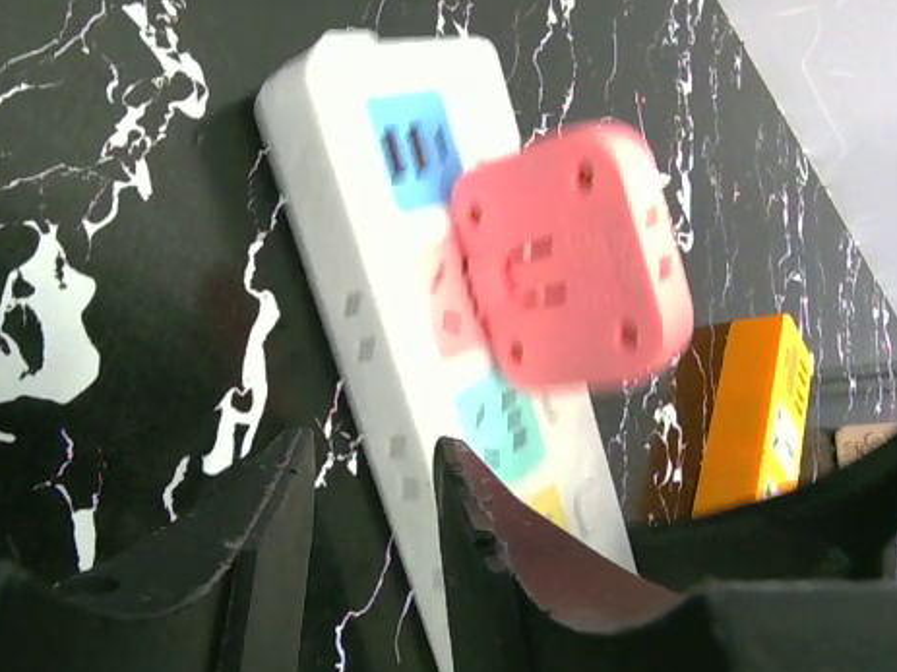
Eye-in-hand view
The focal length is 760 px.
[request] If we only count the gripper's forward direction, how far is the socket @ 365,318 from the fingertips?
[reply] The socket @ 365,318 lies ahead of the gripper tips, along the gripper axis, by 57 mm.
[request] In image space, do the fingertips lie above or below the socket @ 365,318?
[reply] In the picture, the fingertips are below the socket @ 365,318.
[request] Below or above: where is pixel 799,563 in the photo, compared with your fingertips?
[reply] Pixel 799,563 appears below the fingertips in the photo.
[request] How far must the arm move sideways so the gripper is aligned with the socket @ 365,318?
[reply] For the fingers to line up with the socket @ 365,318, the hand should shift 4 mm left.
